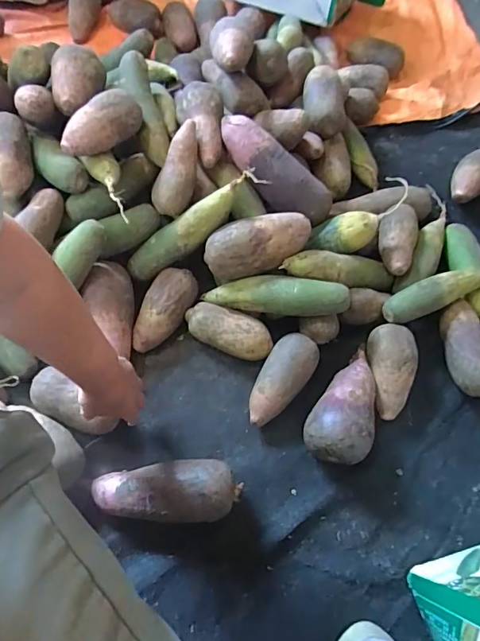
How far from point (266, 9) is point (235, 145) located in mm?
517

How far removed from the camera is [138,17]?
1.00 meters

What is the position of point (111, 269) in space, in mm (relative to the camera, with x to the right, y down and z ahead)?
(-196, -78, 683)

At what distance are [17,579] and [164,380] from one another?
0.46 meters

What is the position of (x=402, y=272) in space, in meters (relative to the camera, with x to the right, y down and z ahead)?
(0.258, -0.076, 0.709)

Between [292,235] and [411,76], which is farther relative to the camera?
[411,76]

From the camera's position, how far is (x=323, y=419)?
597mm

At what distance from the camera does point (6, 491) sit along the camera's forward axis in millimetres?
278

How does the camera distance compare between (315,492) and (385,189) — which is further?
(385,189)

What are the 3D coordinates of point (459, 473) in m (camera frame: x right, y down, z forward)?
(0.312, 0.217, 0.634)

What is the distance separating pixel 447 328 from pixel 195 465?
1.420ft

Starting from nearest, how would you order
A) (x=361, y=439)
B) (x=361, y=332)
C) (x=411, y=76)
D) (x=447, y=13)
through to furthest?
(x=361, y=439)
(x=361, y=332)
(x=411, y=76)
(x=447, y=13)

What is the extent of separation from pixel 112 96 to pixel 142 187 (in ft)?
0.45

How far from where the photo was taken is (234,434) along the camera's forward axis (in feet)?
2.14

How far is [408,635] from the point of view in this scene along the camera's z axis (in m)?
0.55

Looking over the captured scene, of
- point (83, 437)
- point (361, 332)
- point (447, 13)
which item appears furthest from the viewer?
point (447, 13)

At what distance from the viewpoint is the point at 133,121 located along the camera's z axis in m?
0.64

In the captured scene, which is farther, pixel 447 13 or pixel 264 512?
pixel 447 13

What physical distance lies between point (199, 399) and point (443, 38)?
1.00 metres

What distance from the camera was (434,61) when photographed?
100.0 cm

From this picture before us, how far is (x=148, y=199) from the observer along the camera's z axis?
72.2cm

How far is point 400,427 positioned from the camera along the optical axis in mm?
659

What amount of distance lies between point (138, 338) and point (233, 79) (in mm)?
488
